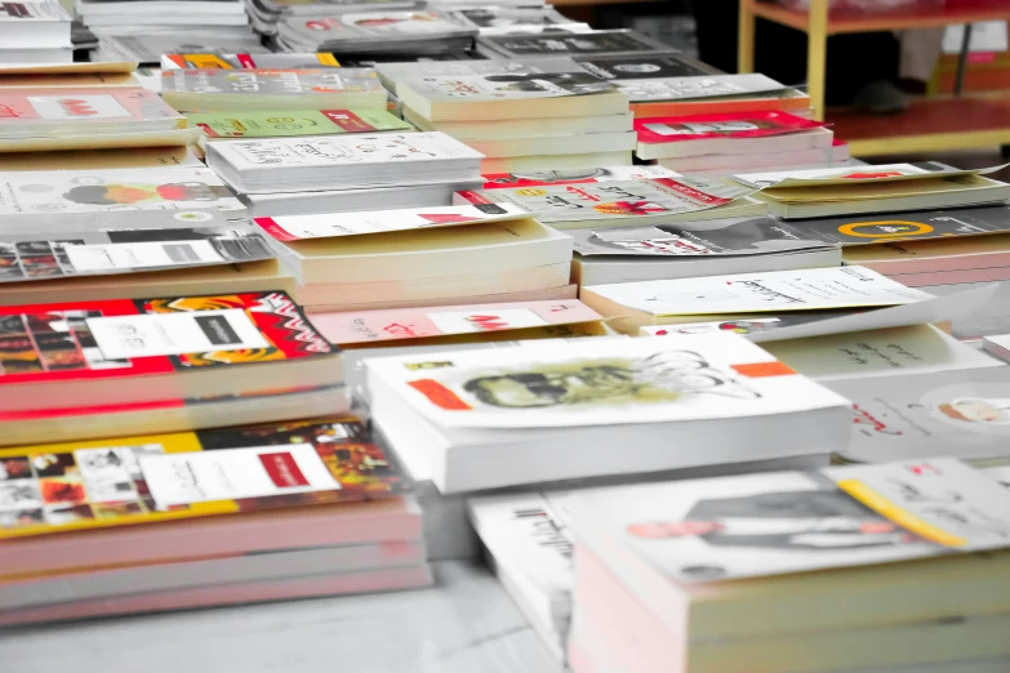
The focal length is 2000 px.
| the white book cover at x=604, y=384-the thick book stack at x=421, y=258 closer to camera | the white book cover |
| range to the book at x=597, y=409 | 97.2 centimeters |
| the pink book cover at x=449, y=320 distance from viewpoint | 116.9 centimeters |
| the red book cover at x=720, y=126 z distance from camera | 162.2 centimeters |
